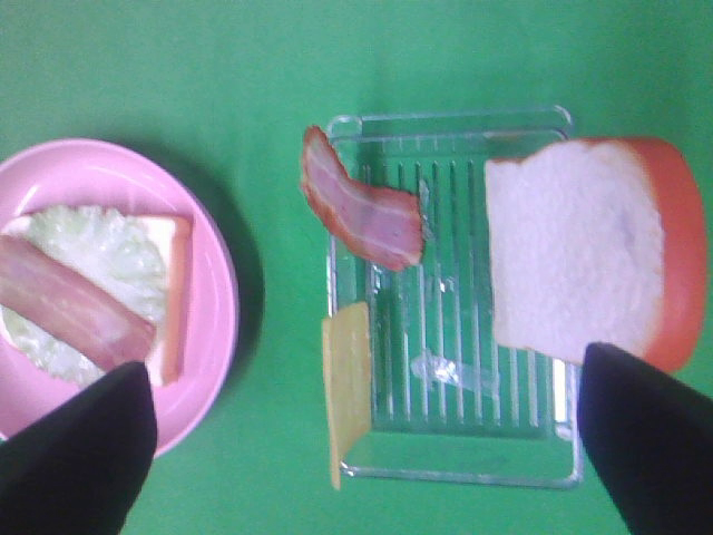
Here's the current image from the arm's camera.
sideways offset of the bacon strip at column 40, row 289 from fingertips:
19.9cm left
fingertips → the pink plate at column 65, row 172:
33.5cm
the bacon strip at column 40, row 289 z distance from camera:
36.3cm
